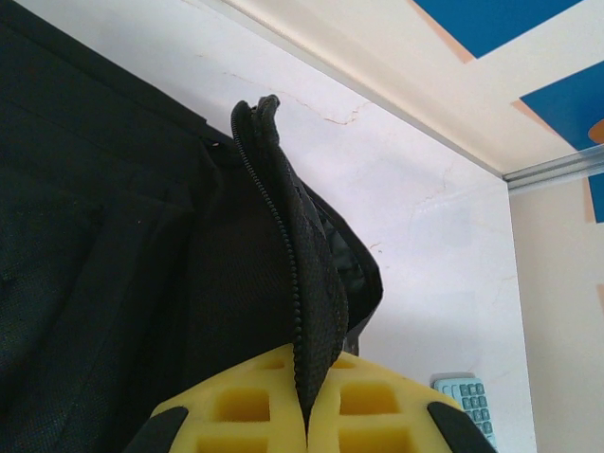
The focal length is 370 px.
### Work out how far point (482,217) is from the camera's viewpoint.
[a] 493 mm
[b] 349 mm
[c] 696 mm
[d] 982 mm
[c]

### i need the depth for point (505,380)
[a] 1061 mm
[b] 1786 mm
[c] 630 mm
[c]

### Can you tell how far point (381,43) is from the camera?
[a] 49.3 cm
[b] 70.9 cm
[a]

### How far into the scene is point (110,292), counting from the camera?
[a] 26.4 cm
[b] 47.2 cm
[a]

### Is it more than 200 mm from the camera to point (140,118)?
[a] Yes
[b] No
[a]

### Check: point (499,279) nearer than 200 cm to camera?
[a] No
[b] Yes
[b]

